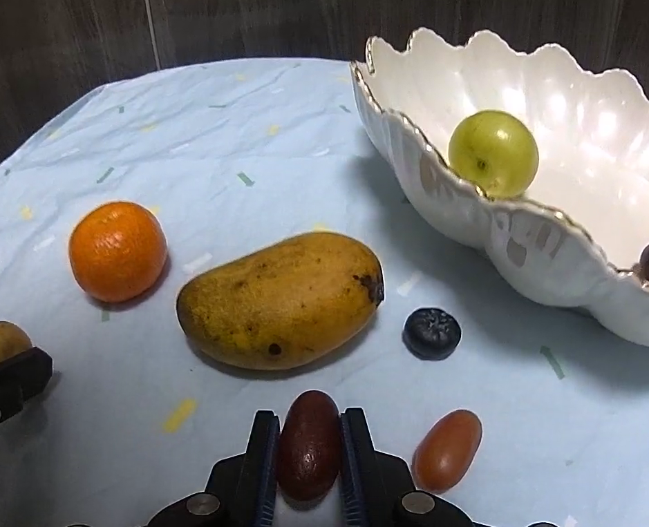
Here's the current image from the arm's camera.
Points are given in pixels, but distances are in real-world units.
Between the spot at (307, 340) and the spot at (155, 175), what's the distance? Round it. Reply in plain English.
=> Between the spot at (307, 340) and the spot at (155, 175), the distance is 17 cm.
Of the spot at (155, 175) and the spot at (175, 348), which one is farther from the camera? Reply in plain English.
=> Between the spot at (175, 348) and the spot at (155, 175), the object deeper in the scene is the spot at (155, 175).
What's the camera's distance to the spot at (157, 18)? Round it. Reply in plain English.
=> In camera coordinates, the spot at (157, 18) has a depth of 41 cm.
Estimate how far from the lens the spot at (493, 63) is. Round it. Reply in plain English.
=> In this image, the depth of the spot at (493, 63) is roughly 28 cm.
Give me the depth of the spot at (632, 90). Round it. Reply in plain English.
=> The distance between the lens and the spot at (632, 90) is 26 cm.
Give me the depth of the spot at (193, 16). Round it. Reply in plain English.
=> The range from the camera to the spot at (193, 16) is 43 cm.
